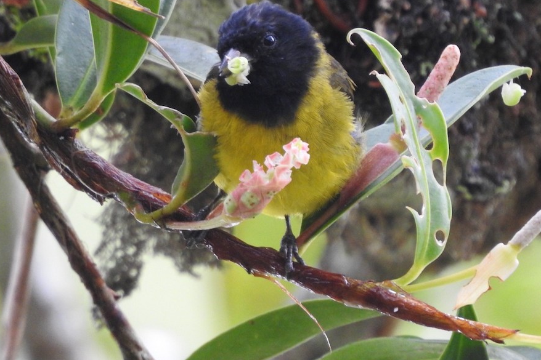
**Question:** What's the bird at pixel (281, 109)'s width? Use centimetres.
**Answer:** 4.8 cm

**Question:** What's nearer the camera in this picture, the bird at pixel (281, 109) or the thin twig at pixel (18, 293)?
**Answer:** the bird

